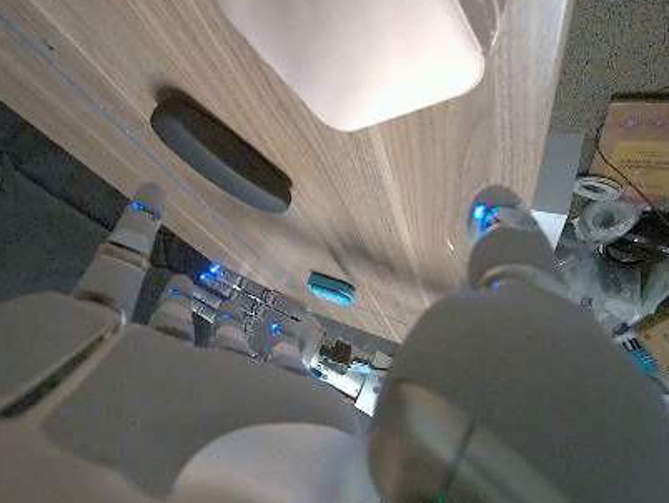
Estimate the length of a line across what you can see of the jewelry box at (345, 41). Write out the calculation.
True size ~ 11.1 cm
Edge pixels: (250, 41), (493, 41)
Apparent size = 493 - 250 = 243 px
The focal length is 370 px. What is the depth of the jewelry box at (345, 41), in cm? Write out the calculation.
Depth = focal length * true size / apparent size = 370 * 11.1 / 243 = 16.9 cm
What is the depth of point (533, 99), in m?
0.203
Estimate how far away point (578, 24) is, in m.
0.893
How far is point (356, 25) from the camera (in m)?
0.155
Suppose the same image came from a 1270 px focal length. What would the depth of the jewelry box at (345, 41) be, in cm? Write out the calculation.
Depth = focal length * true size / apparent size = 1270 * 11.1 / 243 = 58.0 cm
